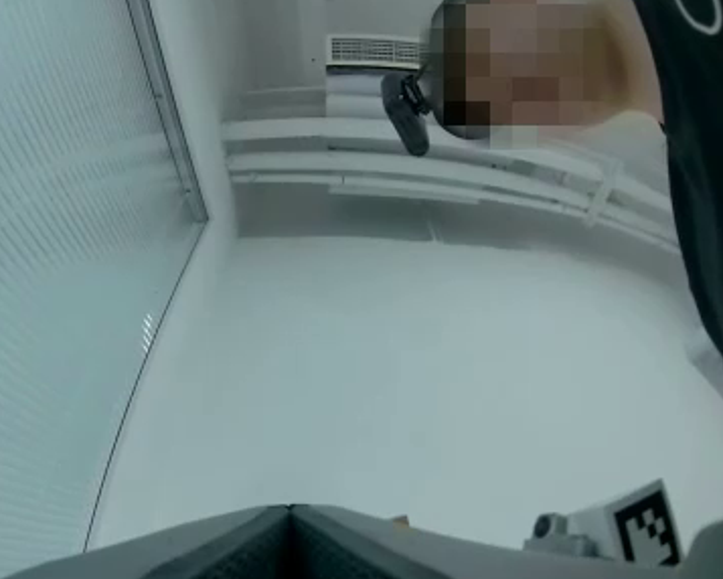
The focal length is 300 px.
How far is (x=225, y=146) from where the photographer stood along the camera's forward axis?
1409 millimetres

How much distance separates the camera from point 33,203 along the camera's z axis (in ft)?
1.22

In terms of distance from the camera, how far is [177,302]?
93.4 cm

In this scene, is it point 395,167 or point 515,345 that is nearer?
point 515,345

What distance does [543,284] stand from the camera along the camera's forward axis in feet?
5.46

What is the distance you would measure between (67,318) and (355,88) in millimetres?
1531

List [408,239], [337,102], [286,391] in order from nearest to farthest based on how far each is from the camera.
[286,391]
[337,102]
[408,239]

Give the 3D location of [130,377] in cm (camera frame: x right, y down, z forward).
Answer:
(-63.0, 22.8, 65.8)

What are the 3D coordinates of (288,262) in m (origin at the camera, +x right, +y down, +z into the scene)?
(-0.361, -0.145, 1.525)

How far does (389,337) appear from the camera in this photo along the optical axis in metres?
1.27

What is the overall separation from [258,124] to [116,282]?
1.06 metres

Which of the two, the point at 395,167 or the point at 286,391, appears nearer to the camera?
the point at 286,391

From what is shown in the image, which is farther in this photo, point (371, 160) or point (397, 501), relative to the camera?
point (371, 160)

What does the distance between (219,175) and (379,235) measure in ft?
2.95

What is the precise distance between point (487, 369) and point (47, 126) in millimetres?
1541

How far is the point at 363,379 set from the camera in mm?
1111

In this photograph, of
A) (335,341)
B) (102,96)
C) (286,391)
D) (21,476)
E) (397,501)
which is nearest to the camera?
(21,476)

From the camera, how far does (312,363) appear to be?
1.13 m

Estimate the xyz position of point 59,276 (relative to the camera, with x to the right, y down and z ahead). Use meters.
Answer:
(-0.603, -0.058, 0.439)

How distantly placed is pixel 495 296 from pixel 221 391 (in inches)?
52.36

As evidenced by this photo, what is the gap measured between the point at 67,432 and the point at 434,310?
138.4 centimetres

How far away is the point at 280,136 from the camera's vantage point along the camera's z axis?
139.9 centimetres

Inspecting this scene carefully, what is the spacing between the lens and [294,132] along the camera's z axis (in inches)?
54.93
